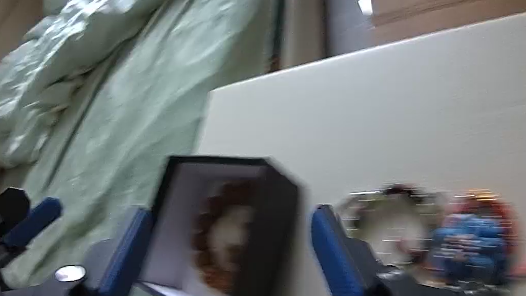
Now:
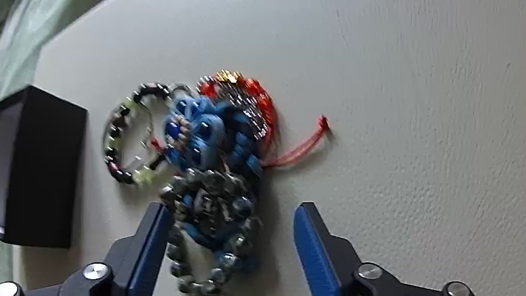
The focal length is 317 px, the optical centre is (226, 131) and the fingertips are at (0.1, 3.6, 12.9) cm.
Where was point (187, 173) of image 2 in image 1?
[462, 283]
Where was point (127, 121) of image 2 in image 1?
[369, 212]
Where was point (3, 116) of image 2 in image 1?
[187, 169]
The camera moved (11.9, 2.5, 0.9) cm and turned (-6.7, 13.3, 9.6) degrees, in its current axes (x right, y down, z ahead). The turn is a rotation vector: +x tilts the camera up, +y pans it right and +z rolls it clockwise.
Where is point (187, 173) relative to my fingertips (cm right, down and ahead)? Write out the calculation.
In image 1: (462, 283)
Lens distortion: too large to triangulate
Depth ≈ 13.3 cm
Right of the camera = (x − centre x) × depth ÷ focal length = (187 − 226) × 13.3 ÷ 317 = -1.6 cm
Down from the camera = (y − centre y) × depth ÷ focal length = (173 − 131) × 13.3 ÷ 317 = 1.8 cm
Offset = (right, down, depth) − fingertips = (-1.6, 1.8, 13.3) − (0.1, 3.6, 12.9) = (-1.7, -1.8, 0.4) cm
Between the fingers? maybe
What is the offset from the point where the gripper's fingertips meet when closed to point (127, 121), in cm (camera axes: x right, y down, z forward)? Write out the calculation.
In image 1: (369, 212)
Lens distortion: too large to triangulate
Depth ≈ 20.7 cm
Right of the camera ≈ -6.7 cm
Down from the camera ≈ -0.7 cm
Offset = (right, down, depth) − fingertips = (-6.7, -0.7, 20.7) − (0.1, 3.6, 12.9) = (-6.8, -4.3, 7.8) cm
Between the fingers? no
